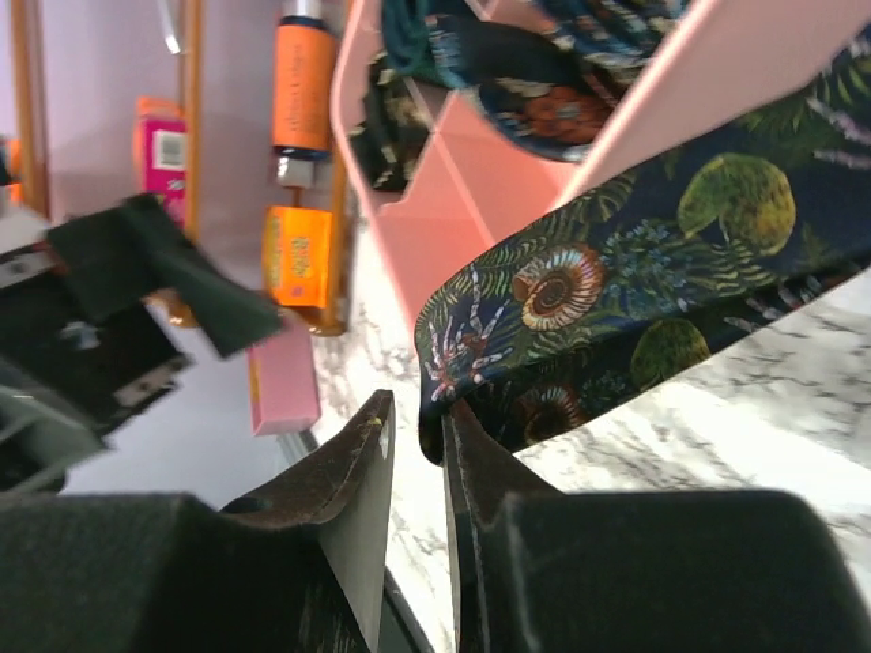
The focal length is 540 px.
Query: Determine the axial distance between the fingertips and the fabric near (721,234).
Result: 1.8cm.
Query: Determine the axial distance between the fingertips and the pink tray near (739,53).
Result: 7.2cm.
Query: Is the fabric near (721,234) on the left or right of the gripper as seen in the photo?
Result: Right.
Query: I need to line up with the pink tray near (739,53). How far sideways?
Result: Right by 9.1cm.
